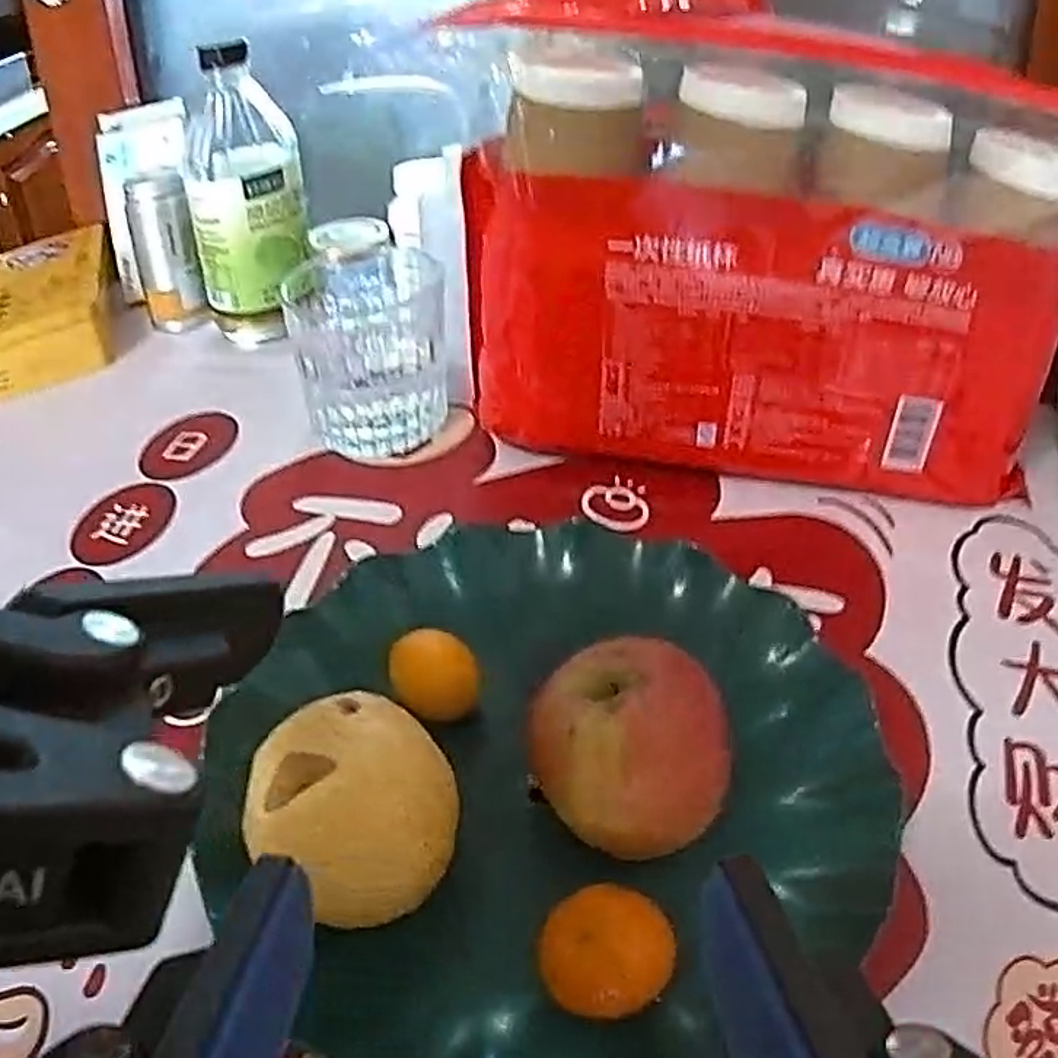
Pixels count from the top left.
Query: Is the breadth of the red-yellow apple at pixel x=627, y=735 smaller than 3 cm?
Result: no
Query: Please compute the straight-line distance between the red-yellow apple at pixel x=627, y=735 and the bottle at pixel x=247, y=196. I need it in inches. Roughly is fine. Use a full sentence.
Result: The actual distance between the red-yellow apple at pixel x=627, y=735 and the bottle at pixel x=247, y=196 is close to 16 in.
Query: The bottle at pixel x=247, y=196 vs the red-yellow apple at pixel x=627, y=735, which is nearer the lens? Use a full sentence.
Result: Between the bottle at pixel x=247, y=196 and the red-yellow apple at pixel x=627, y=735, the one that comes first in depth is the red-yellow apple.
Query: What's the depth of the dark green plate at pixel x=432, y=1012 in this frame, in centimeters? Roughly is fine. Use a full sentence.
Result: The z-distance from the camera to the dark green plate at pixel x=432, y=1012 is 25 cm.
